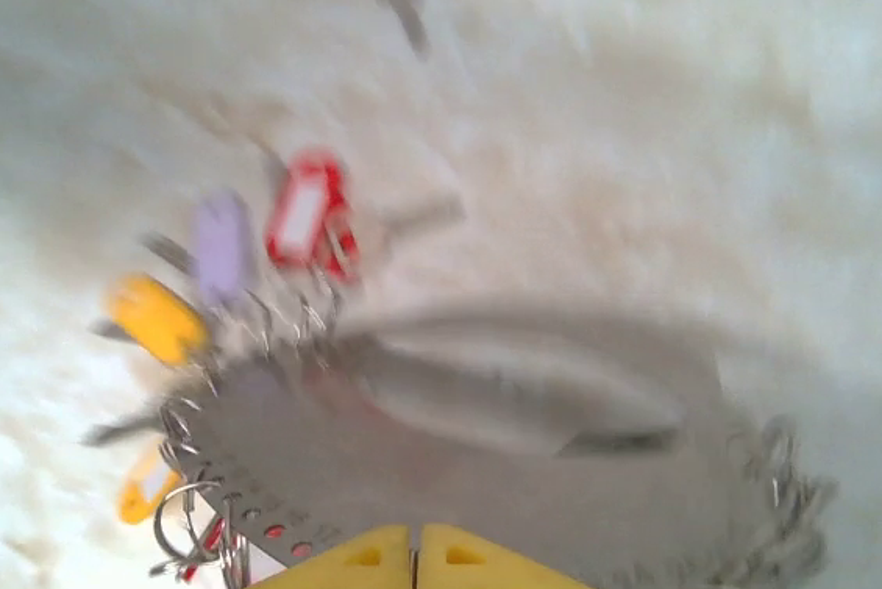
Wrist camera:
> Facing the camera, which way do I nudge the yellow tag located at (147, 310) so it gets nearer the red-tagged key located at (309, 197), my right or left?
Left
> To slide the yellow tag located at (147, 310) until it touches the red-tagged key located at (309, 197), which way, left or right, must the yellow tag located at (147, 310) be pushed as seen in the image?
Right
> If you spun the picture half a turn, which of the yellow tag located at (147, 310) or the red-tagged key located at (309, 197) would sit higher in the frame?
The yellow tag
